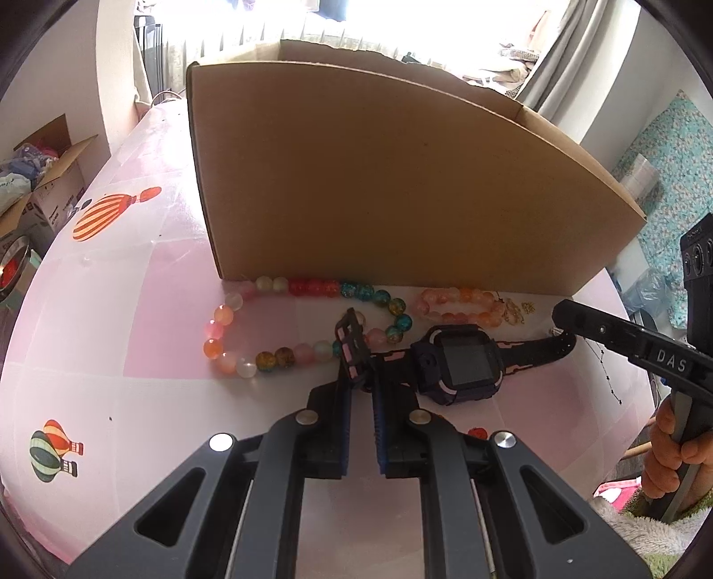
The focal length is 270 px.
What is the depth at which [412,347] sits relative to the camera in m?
0.133

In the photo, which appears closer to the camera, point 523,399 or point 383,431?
point 383,431

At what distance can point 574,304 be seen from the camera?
14.1cm

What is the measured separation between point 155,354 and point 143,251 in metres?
0.078

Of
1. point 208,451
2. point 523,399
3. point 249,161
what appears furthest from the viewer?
point 523,399

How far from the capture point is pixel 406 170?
9.6 cm

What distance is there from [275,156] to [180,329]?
98 mm

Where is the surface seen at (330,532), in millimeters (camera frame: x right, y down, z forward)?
(-11, 98, 85)

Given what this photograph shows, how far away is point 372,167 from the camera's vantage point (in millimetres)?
94

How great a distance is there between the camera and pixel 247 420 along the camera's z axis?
106 mm

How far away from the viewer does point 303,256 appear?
0.135m

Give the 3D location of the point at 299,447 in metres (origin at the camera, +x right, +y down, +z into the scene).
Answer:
(-0.016, 0.042, 0.069)

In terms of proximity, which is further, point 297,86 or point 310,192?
point 310,192

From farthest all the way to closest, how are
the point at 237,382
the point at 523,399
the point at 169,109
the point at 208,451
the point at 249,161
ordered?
the point at 169,109, the point at 523,399, the point at 237,382, the point at 249,161, the point at 208,451

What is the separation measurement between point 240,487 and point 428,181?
0.417 ft

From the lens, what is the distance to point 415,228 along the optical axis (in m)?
0.125

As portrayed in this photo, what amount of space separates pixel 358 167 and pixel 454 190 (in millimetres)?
43

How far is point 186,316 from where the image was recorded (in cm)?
12.6

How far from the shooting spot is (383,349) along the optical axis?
14.1 centimetres

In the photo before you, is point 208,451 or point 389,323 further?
point 389,323

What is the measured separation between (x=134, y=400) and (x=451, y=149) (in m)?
0.178

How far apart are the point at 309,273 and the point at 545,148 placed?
5.27 inches

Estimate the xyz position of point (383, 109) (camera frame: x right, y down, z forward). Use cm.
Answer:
(0.9, -6.2, 7.4)
